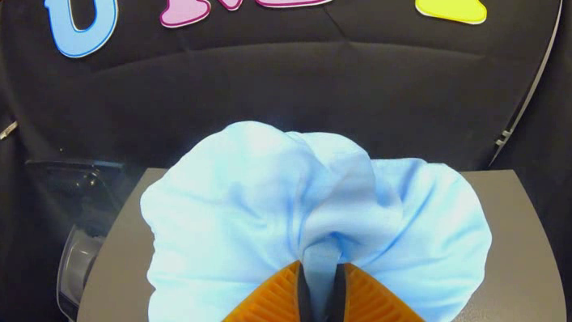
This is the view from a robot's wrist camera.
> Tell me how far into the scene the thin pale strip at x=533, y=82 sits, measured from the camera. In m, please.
The camera is 0.376 m from the thin pale strip at x=533, y=82.
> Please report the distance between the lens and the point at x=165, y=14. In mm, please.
Approximately 420 mm.
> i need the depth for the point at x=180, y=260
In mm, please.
146 mm or so.
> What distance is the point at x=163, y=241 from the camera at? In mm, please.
Approximately 155 mm.
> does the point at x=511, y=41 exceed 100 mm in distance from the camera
yes
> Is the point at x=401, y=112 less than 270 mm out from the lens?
no
